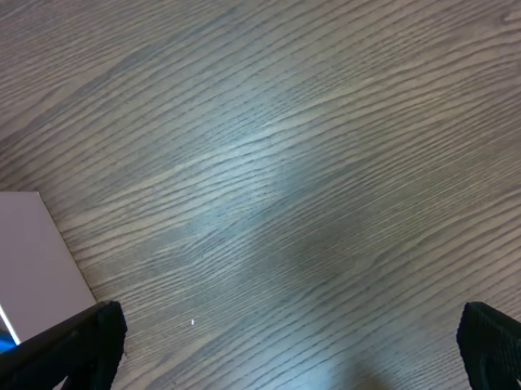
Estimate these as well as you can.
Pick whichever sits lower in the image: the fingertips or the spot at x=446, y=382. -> The spot at x=446, y=382
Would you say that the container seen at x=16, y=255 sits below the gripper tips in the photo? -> No
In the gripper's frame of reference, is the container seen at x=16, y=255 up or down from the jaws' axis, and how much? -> Down by 3.4 in
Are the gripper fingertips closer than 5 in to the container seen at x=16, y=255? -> No
